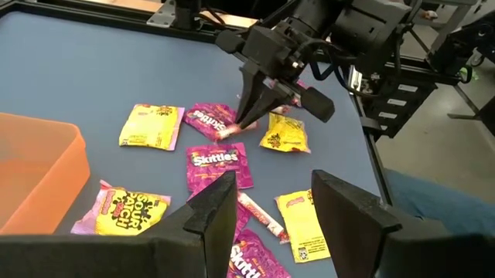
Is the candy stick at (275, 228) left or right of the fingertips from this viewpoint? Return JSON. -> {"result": "right"}
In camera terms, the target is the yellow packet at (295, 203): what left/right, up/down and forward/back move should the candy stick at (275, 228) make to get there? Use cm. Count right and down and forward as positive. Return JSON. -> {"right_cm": 2.6, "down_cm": -2.2, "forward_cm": 2.3}
